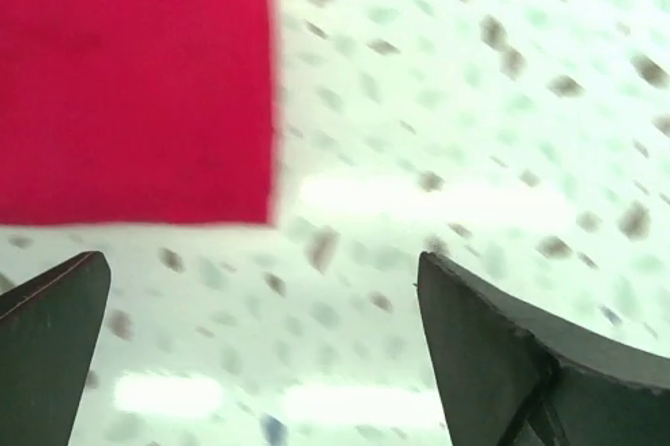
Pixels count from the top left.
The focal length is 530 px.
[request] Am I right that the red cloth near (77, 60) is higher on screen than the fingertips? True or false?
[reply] True
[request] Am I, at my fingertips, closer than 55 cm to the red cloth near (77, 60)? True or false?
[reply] True
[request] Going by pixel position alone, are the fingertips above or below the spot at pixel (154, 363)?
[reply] Above
